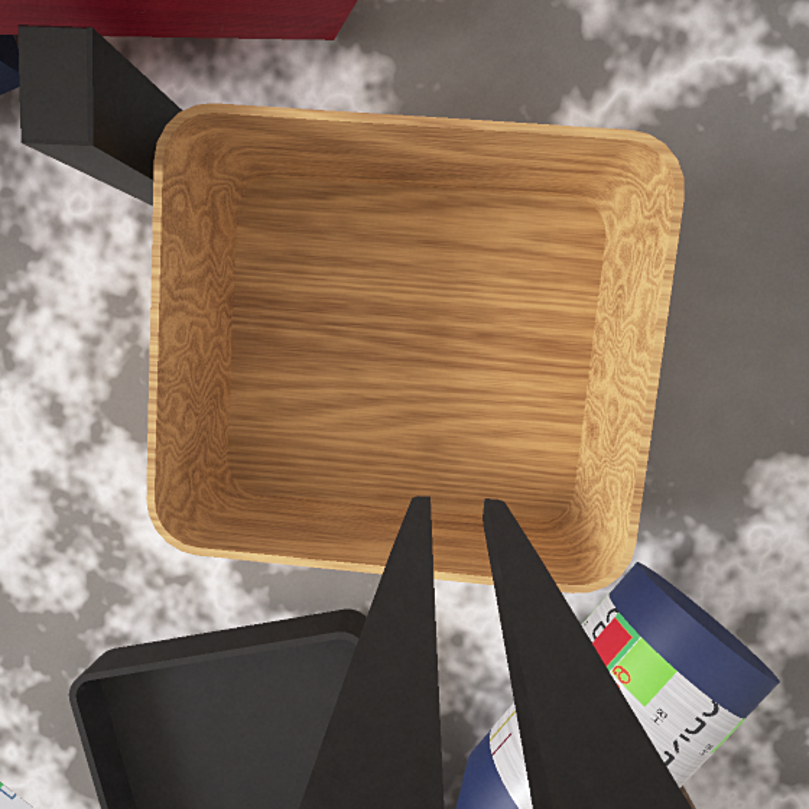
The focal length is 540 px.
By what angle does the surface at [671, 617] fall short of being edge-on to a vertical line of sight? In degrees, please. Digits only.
41
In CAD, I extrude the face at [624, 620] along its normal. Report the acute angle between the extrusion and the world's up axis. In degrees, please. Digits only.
72
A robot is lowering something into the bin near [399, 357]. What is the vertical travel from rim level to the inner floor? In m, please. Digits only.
0.054
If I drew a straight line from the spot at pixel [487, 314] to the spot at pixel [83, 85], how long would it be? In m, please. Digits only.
0.132
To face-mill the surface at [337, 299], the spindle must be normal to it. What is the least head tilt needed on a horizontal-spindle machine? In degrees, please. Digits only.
90
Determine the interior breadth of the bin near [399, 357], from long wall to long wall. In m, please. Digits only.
0.117
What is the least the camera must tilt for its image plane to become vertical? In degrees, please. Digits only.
83
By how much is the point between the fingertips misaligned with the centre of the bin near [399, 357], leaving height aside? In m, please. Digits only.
0.031
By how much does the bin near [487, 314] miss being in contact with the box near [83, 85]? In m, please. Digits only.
0.005
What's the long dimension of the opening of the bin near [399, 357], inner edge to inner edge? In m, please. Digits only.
0.131
